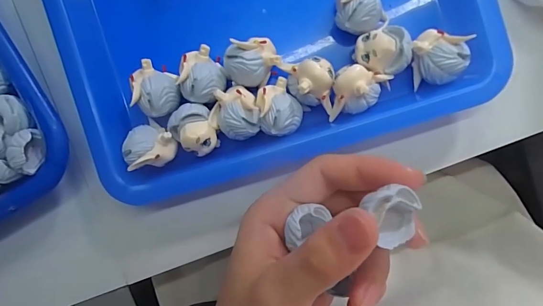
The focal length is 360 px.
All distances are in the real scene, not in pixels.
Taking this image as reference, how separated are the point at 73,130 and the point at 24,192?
4.4 centimetres

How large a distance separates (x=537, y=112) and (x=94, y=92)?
245 mm

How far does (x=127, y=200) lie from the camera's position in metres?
0.195

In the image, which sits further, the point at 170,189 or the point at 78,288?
the point at 78,288

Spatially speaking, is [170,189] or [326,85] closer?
[326,85]

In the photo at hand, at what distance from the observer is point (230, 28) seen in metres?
0.226

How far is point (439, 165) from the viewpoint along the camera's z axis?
0.209m

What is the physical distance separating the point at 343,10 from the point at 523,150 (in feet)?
0.857

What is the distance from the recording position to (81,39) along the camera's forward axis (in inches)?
7.71

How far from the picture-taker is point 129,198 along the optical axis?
0.639 ft

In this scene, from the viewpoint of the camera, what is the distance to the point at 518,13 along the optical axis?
197mm

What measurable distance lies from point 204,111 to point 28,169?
0.099 metres

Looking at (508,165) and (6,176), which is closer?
(6,176)

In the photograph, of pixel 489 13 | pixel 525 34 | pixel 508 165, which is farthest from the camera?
pixel 508 165

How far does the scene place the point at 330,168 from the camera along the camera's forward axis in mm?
156

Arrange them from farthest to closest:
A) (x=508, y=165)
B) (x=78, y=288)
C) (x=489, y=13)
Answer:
(x=508, y=165)
(x=78, y=288)
(x=489, y=13)

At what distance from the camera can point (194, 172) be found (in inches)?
8.13

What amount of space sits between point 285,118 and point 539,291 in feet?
0.538

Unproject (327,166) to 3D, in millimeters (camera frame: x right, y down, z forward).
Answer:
(25, 6, 157)

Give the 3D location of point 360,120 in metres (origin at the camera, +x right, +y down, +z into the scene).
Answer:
(0.048, -0.018, 0.195)

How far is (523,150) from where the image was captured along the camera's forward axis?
0.336 metres

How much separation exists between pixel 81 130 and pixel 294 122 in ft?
0.375

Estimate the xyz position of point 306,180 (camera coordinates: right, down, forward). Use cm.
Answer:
(1.6, 1.2, 16.1)
